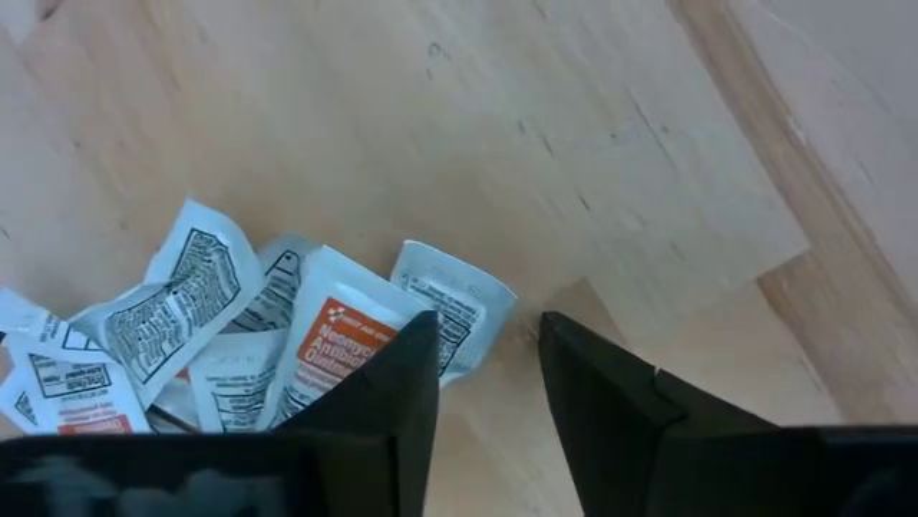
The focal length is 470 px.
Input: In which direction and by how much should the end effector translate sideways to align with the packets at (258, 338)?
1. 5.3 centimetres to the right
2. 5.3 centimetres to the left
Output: 2
